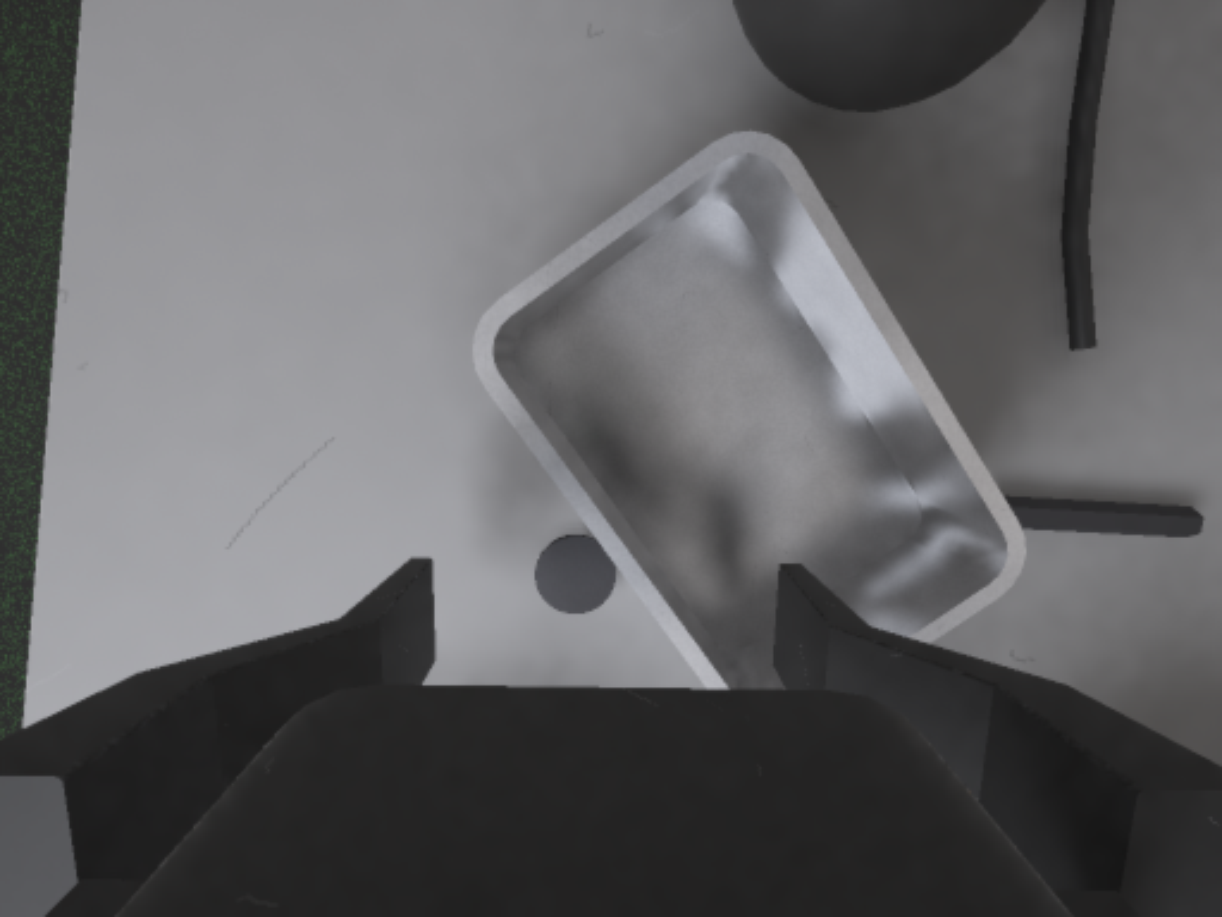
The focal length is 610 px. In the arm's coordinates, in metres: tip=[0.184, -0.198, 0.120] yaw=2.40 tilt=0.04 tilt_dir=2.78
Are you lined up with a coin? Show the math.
Coin: at (574, 574)
Going straight down, the gripper lands at: (602, 576)
Error right in the picture ~ -0.007 m
Error up in the picture ~ 0.000 m
Picture right, in the arm's axes = (cos(yaw), sin(yaw)) = (cos(2.40), sin(2.40)) = (-0.737, 0.675)
Picture up, in the arm's axes = (-sin(yaw), cos(yaw)) = (-0.675, -0.737)
Move = error right * picture right + error up * picture up = -0.007 * (-0.737, 0.675) + 0.000 * (-0.675, -0.737) = (0.005, -0.005) m
Goal = tip + move = (0.184, -0.198) + (0.005, -0.005) = (0.189, -0.203) m
Length of the move = sqrt(0.005**2 + (-0.005)**2) = 0.007 m
Lined up (within 0.02 m)? 0.007 < 0.02, so yes
